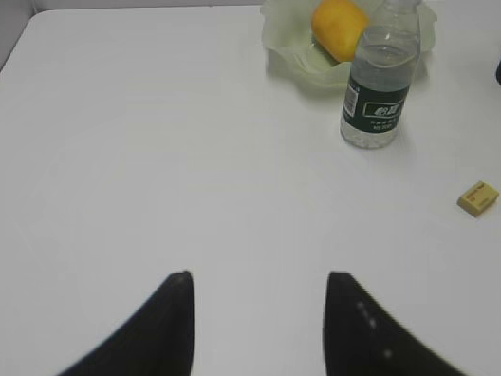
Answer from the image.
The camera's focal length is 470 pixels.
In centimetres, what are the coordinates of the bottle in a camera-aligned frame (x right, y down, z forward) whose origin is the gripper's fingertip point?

(12.0, -14.8, 29.1)

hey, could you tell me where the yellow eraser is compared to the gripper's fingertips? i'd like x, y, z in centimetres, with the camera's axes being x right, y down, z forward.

(21.1, -2.1, 31.2)

